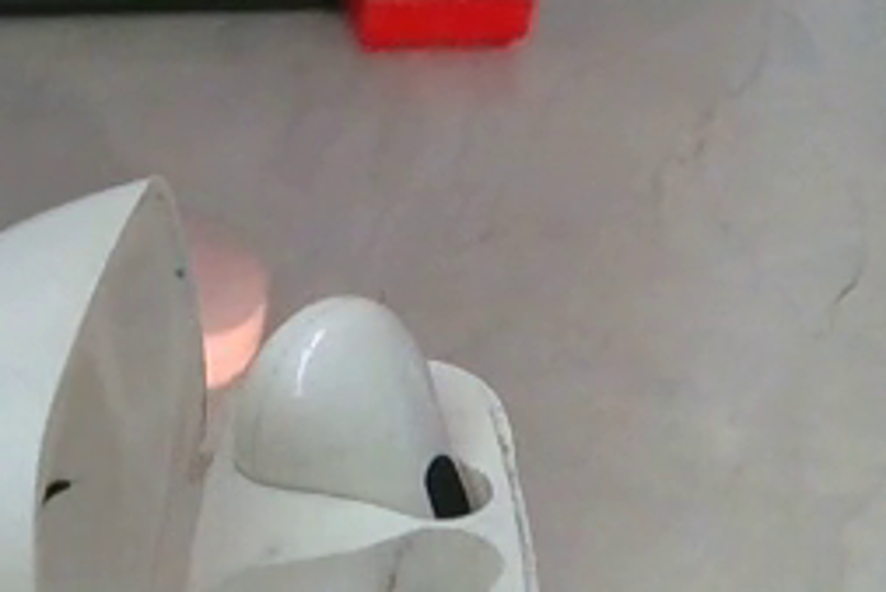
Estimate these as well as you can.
> Which side of the photo is the lid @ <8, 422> on, left or right?
A: right B: left
B
> In a left-right mirrored copy of the photo, which side of the white seated earbud @ <337, 418> is the lid on, left or right?
A: left B: right
B
